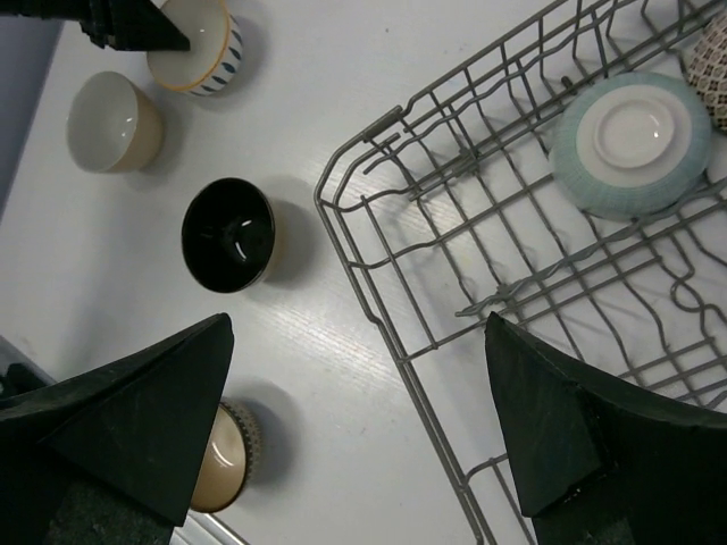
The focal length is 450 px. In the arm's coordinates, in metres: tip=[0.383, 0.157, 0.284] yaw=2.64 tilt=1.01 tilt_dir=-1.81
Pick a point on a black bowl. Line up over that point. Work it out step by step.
Black bowl: pixel (228, 227)
Spot straight below the gripper: (483, 313)
Error right in the picture ≈ -0.263 m
Error up in the picture ≈ 0.088 m
Picture right, in the arm's axes = (cos(yaw), sin(yaw)) = (cos(2.64), sin(2.64)) = (-0.877, 0.481)
Picture up, in the arm's axes = (-sin(yaw), cos(yaw)) = (-0.481, -0.877)
Move = error right · picture right + error up · picture up = -0.263 · (-0.877, 0.481) + 0.088 · (-0.481, -0.877) = (0.188, -0.204) m
Target = tip + move = (0.383, 0.157) + (0.188, -0.204) = (0.571, -0.047) m
Distance to move = √(0.188² + (-0.204)²) = 0.277 m
Lined up before the move (within 0.02 m)? 0.277 ≥ 0.02, so no
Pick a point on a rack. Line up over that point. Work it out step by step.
Rack: pixel (450, 224)
Spot straight below the gripper: (483, 313)
Error right in the picture ≈ -0.029 m
Error up in the picture ≈ 0.082 m
Picture right, in the arm's axes = (cos(yaw), sin(yaw)) = (cos(2.64), sin(2.64)) = (-0.877, 0.481)
Picture up, in the arm's axes = (-sin(yaw), cos(yaw)) = (-0.481, -0.877)
Move = error right · picture right + error up · picture up = -0.029 · (-0.877, 0.481) + 0.082 · (-0.481, -0.877) = (-0.014, -0.086) m
Target = tip + move = (0.383, 0.157) + (-0.014, -0.086) = (0.369, 0.071) m
Distance to move = √((-0.014)² + (-0.086)²) = 0.087 m
Lined up before the move (within 0.02 m)? 0.087 ≥ 0.02, so no
